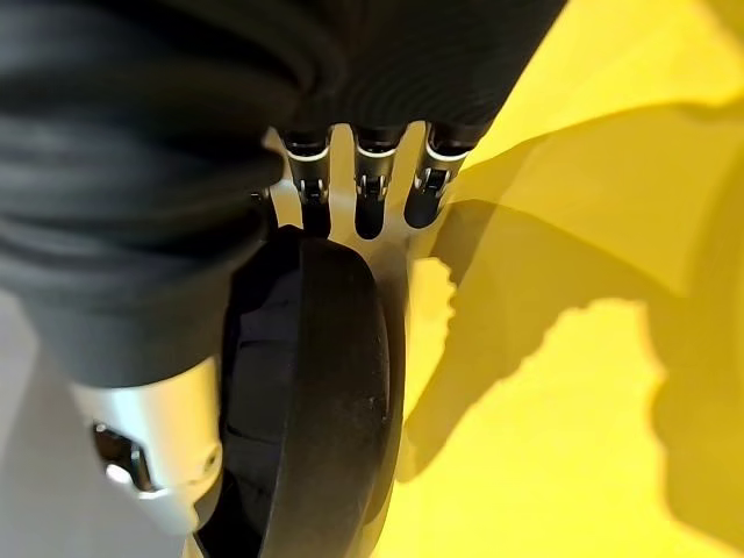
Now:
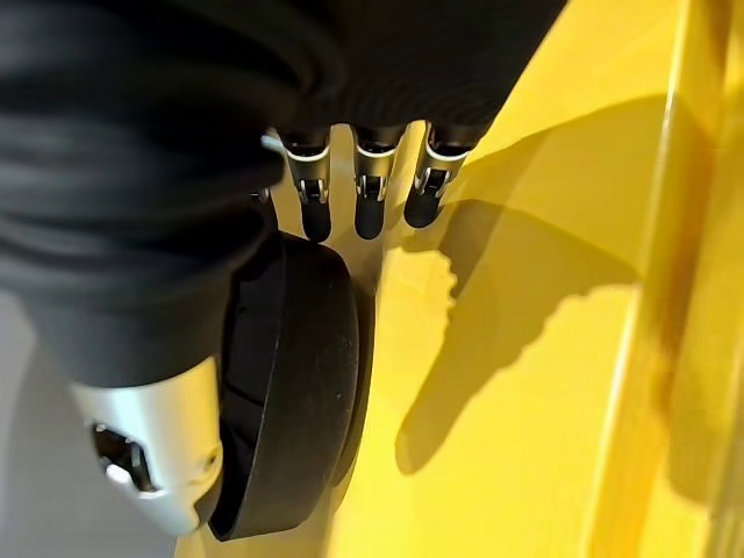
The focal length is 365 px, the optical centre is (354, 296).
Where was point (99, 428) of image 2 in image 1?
on the gripper
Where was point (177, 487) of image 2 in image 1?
on the gripper
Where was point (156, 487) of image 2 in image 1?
on the gripper
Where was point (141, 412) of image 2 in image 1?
on the gripper
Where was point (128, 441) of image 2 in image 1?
on the gripper
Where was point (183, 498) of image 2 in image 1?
on the gripper
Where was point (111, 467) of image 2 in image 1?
on the gripper
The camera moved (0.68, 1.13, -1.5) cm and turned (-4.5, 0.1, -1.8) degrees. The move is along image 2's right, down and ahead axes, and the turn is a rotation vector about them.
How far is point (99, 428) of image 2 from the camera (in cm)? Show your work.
Match in image 1: it moves with the camera, so can't triangulate
Estimated depth ≈ 7.6 cm
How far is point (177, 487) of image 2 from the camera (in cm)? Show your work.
Match in image 1: it moves with the camera, so can't triangulate
Estimated depth ≈ 8.6 cm
